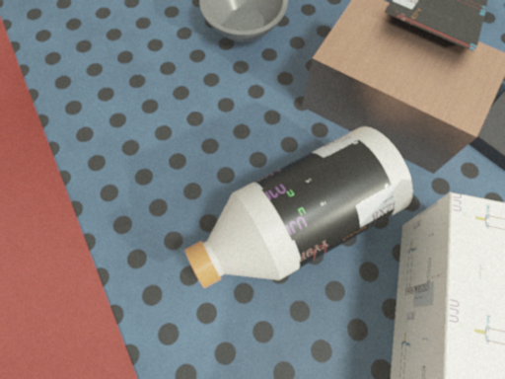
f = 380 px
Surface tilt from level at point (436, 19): 25°
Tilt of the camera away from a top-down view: 20°
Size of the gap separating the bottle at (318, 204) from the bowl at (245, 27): 4.8 inches
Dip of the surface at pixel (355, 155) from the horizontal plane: 15°
